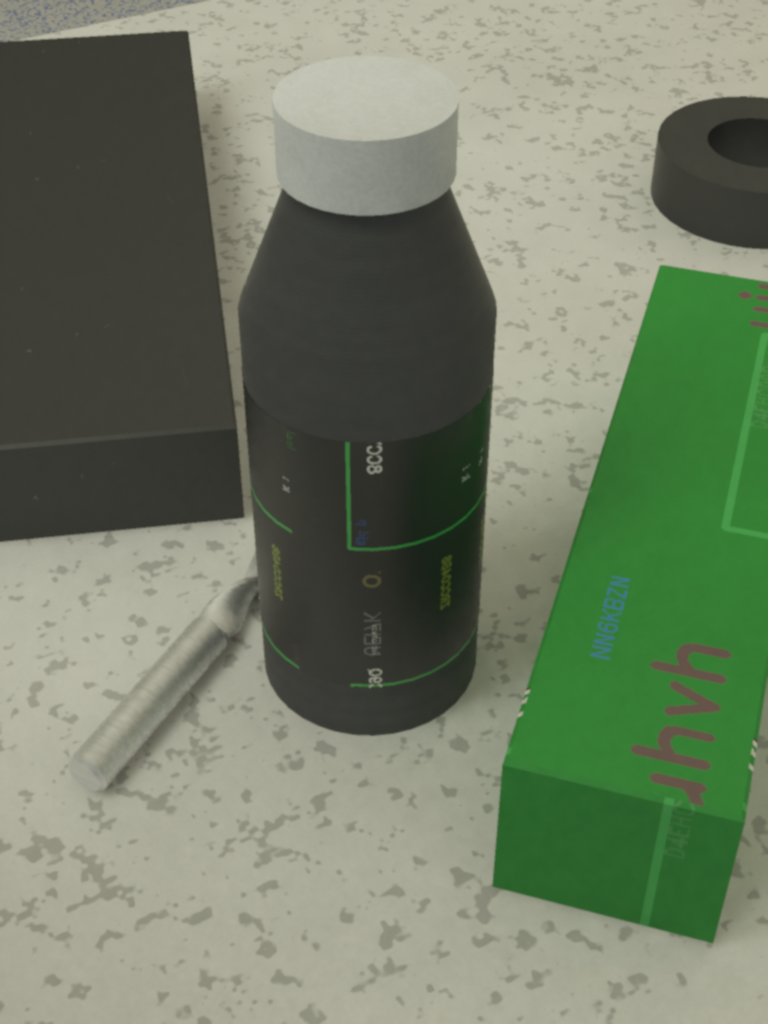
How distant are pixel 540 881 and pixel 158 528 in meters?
0.133

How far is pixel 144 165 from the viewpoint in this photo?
431 mm

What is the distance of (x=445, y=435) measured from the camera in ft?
0.865

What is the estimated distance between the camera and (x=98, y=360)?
14.18 inches

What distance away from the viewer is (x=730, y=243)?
0.453 metres

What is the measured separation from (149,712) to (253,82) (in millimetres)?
301

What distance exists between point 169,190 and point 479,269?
18.5cm

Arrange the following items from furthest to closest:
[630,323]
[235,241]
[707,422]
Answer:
[235,241], [630,323], [707,422]

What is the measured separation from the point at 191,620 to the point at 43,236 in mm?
128

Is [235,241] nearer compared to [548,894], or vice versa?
[548,894]

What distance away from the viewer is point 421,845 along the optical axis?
0.951 feet

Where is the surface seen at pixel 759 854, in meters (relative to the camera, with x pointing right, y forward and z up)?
(0.072, 0.289, -0.066)

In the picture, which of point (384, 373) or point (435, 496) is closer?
point (384, 373)

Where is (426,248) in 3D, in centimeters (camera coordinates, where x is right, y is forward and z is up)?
(0.7, 24.6, 4.3)

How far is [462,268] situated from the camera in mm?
253

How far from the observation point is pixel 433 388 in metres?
0.255

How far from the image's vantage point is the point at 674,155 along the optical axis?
0.456 m
